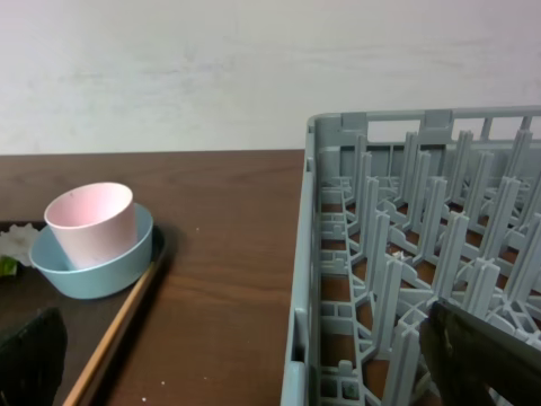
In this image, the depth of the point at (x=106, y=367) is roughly 10.5in.
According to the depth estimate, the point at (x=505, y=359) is 2.8in from the camera.
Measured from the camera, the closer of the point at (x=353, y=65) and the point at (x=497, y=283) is the point at (x=497, y=283).
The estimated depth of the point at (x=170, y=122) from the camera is 24.5in.
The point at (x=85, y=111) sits 24.8in from the camera.
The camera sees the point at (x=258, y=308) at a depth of 12.7in.
